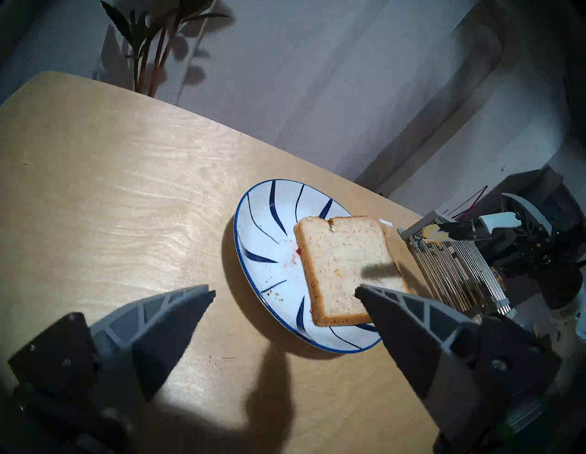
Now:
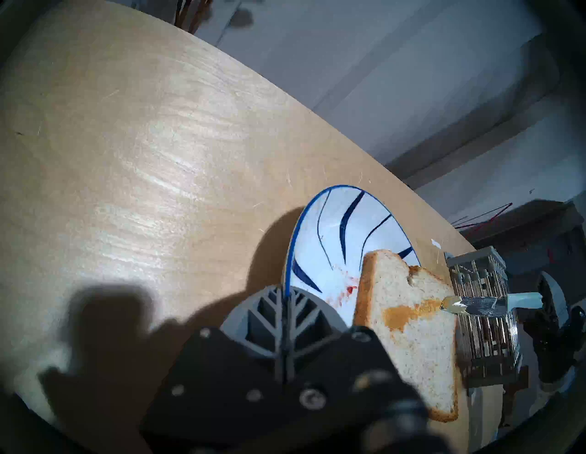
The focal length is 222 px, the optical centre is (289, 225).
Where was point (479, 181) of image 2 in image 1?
[447, 174]
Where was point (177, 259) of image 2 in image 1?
[132, 229]
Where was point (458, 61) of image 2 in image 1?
[394, 69]
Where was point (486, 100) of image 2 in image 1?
[432, 97]
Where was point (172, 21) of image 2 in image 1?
[132, 86]
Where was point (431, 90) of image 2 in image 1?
[376, 102]
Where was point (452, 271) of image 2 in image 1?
[409, 243]
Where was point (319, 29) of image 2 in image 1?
[265, 72]
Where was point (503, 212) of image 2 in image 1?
[481, 197]
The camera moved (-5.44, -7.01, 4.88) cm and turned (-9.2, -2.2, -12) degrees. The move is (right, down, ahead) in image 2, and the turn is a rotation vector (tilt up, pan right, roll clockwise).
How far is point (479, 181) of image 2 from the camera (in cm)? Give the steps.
Same point in image 1: (447, 174)
Lens distortion: too large to triangulate
Estimated depth ≈ 194.1 cm
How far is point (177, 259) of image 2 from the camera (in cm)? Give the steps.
Same point in image 1: (132, 229)
Lens distortion: too large to triangulate
Estimated depth ≈ 12.4 cm
